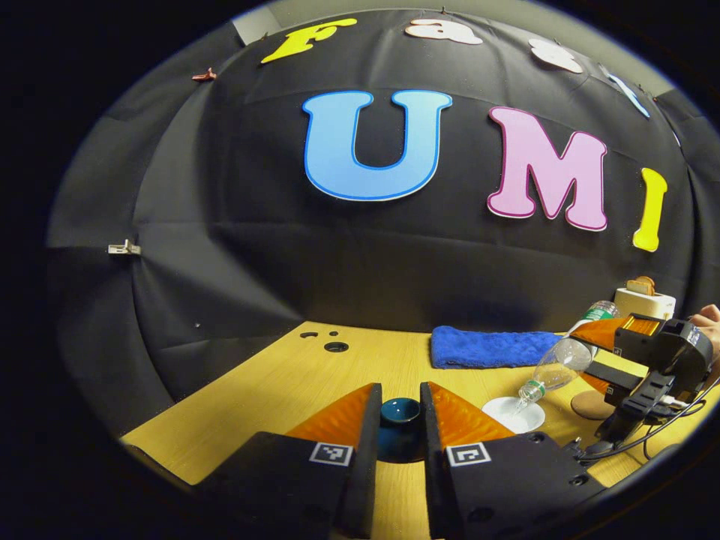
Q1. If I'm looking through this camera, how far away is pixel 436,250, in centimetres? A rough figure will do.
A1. 48 centimetres

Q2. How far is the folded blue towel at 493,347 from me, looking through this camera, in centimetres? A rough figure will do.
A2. 43 centimetres

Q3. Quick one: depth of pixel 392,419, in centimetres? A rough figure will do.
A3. 10 centimetres

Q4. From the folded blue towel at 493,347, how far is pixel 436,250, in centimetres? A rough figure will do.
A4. 28 centimetres

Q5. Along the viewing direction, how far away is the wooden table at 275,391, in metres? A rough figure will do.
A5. 0.31 metres

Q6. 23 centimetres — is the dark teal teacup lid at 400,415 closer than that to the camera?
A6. Yes

